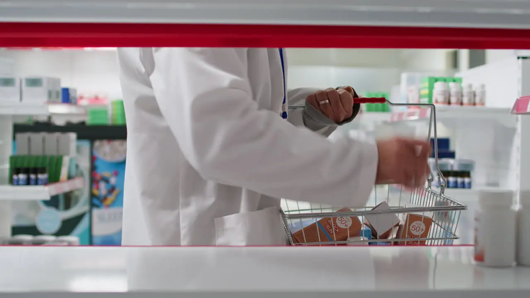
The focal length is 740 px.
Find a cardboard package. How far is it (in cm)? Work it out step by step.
Location: (329, 229)
Edges: (292, 237), (361, 223)
Apparent size = sqrt((361 - 292)^2 + (237 - 223)^2) = 70 px
Actual size ≈ 13.6 cm
Distance = focal length * actual size / apparent size = 740 * 13.6 / 70 = 143.8 cm
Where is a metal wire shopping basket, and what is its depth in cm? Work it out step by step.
Location: (381, 215)
Edges: (286, 233), (463, 204)
Apparent size = sqrt((463 - 286)^2 + (233 - 204)^2) = 179 px
Actual size ≈ 35.2 cm
Distance = focal length * actual size / apparent size = 740 * 35.2 / 179 = 145.5 cm
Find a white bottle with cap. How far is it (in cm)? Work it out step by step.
Location: (495, 229)
Edges: (494, 266), (496, 190)
Apparent size = sqrt((496 - 494)^2 + (266 - 190)^2) = 76 px
Actual size ≈ 11.8 cm
Distance = focal length * actual size / apparent size = 740 * 11.8 / 76 = 114.9 cm
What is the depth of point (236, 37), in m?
1.058
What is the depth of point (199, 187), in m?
1.442
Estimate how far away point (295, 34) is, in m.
1.055
